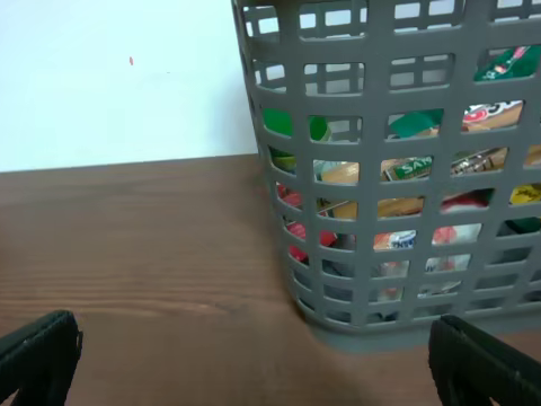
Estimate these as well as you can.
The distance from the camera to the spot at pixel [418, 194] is 186 millimeters.
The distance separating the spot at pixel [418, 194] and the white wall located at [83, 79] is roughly 586 millimeters.
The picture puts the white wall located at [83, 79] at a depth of 584 millimeters.
